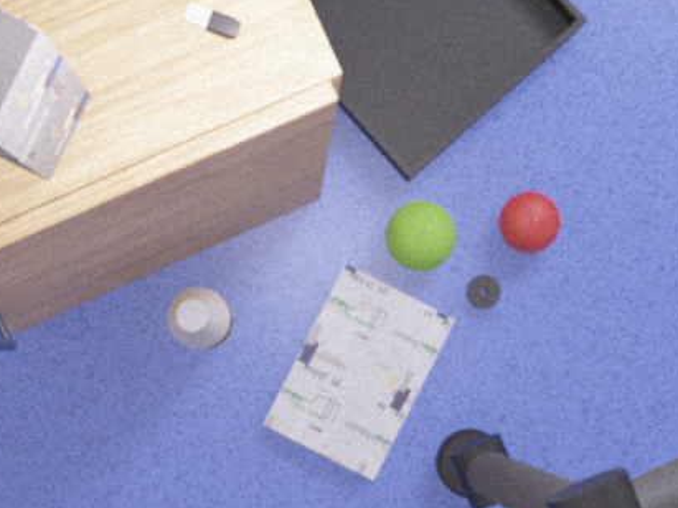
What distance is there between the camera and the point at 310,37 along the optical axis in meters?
1.028

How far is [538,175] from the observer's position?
168.0 centimetres

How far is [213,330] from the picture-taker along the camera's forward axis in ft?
4.903

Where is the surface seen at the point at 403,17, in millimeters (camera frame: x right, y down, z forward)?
(70, -255, 1684)

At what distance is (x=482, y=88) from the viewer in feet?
5.516

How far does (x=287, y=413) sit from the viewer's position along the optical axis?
1633 mm

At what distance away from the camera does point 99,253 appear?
1.279 m

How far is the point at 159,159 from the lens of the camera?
1020 mm

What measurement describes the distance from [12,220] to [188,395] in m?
0.663

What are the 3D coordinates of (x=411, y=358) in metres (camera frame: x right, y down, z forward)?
(0.077, 0.111, 1.641)

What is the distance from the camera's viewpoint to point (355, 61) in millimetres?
1679
